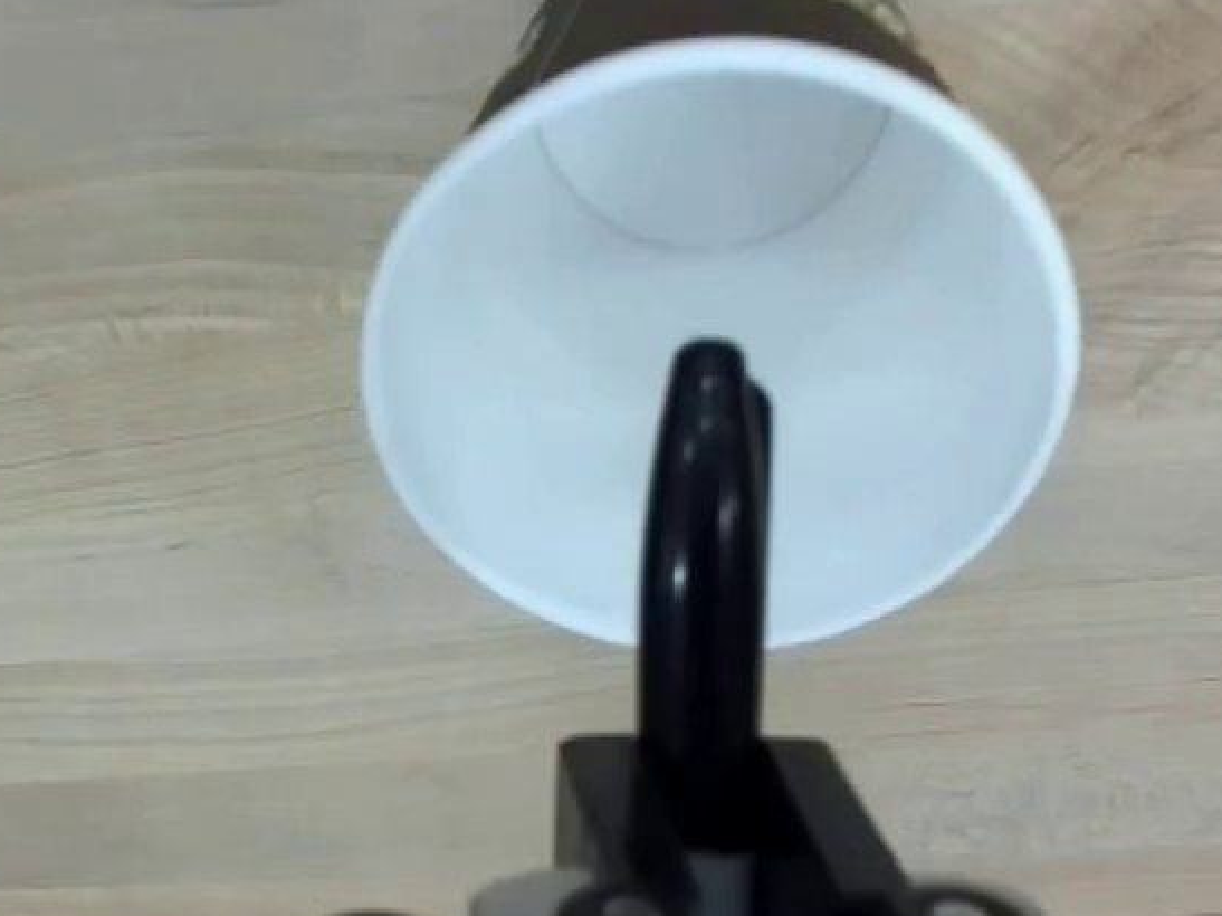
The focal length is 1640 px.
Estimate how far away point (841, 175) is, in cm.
28.6
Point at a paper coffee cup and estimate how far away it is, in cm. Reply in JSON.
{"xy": [720, 179], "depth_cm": 29.0}
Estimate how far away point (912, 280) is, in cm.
25.4
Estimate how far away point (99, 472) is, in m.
0.367
